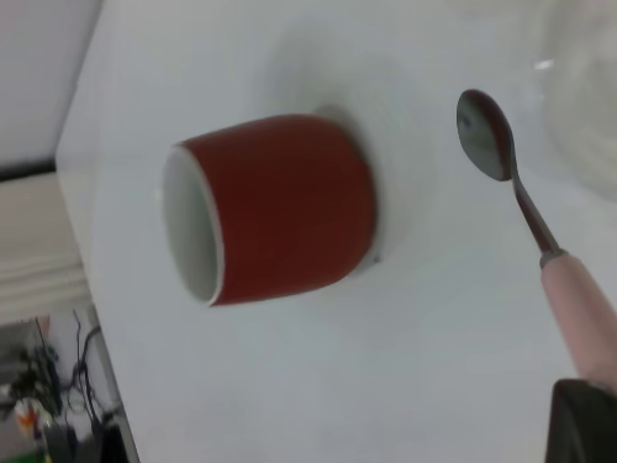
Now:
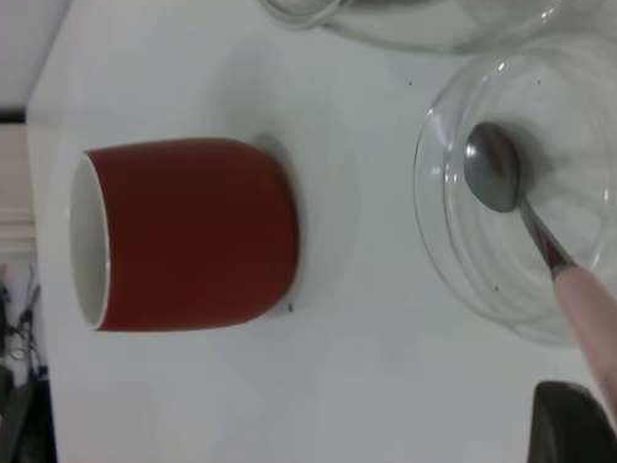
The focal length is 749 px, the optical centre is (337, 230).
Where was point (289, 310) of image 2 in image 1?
[375, 262]
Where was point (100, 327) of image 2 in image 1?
[214, 302]
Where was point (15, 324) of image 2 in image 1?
[69, 379]
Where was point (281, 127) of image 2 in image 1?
[341, 96]
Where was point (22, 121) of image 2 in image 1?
[53, 169]
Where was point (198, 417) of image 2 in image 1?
[298, 396]
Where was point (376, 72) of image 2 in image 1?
[433, 15]
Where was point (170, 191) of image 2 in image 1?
[259, 167]
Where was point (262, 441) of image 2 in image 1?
[372, 396]
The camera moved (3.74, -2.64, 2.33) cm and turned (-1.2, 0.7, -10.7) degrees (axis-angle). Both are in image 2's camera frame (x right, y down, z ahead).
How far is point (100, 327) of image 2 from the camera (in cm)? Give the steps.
Match in image 1: (214, 302)
Lens distortion: small
Without the rotation = (214, 302) rotated by (1.2, -0.7, 10.7) degrees = (195, 261)
Disparity in x = 195 - 100 = 95 px
Pixels from centre = 195 - 337 = -142 px
Depth = (focal length · move right - pixels from centre · move ahead) / disparity = (749 · 3.74 - (-142) · 2.33) / 95 = (2801.26 - (-330.86)) / 95 = 3132.12 / 95 = 33.0 cm
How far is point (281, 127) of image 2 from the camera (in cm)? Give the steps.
Match in image 1: (341, 96)
Lens distortion: small
Without the rotation = (341, 96) rotated by (1.2, -0.7, 10.7) degrees = (358, 82)
Disparity in x = 358 - 281 = 77 px
Pixels from centre = 358 - 337 = 21 px
Depth = (focal length · move right - pixels from centre · move ahead) / disparity = (749 · 3.74 - 21 · 2.33) / 77 = (2801.26 - 48.93) / 77 = 2752.33 / 77 = 35.7 cm
